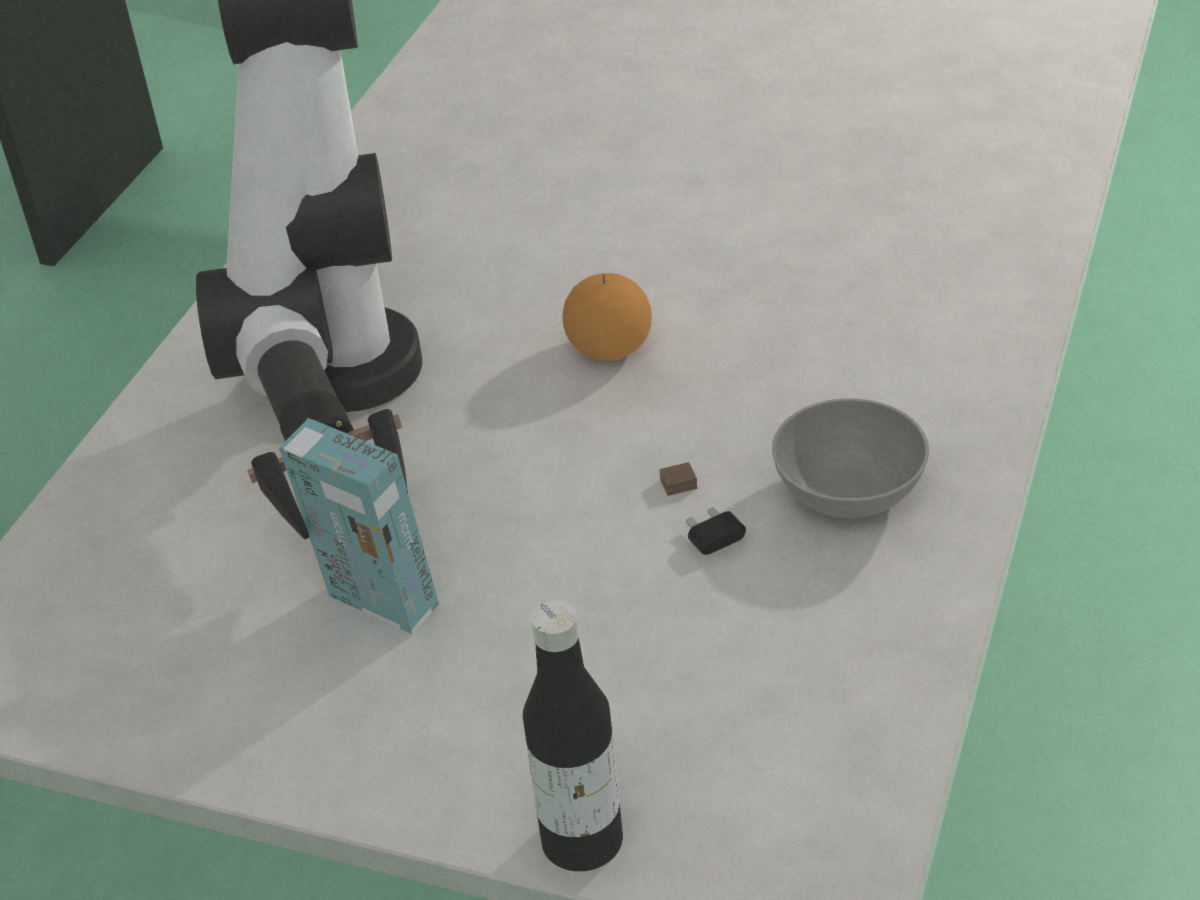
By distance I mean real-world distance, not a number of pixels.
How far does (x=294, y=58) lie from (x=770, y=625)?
62.0 centimetres

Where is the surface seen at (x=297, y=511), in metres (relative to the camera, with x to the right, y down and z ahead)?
(-0.243, 0.049, 1.544)

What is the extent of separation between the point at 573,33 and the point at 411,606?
99.0 cm

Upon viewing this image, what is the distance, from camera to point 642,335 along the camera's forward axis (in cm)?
179.3

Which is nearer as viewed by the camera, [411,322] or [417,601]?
[417,601]

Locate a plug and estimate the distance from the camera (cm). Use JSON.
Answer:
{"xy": [715, 531], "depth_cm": 161.0}

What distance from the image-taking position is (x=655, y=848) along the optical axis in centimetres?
138.9

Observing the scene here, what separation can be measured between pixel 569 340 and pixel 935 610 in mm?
461

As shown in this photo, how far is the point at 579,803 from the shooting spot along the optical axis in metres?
1.33

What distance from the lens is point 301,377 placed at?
1632 millimetres

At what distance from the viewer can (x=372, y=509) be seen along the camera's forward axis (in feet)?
4.80

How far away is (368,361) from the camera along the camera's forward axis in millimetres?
1791

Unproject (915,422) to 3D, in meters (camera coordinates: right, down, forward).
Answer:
(0.270, -0.024, 1.647)

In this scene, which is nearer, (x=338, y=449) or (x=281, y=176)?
(x=338, y=449)

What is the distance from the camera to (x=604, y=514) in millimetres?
1662

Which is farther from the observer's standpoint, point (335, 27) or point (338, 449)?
point (335, 27)

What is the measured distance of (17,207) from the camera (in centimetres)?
367.0

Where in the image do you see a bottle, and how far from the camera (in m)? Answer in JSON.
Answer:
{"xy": [570, 748], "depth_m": 1.291}

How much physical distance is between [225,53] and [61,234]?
743mm
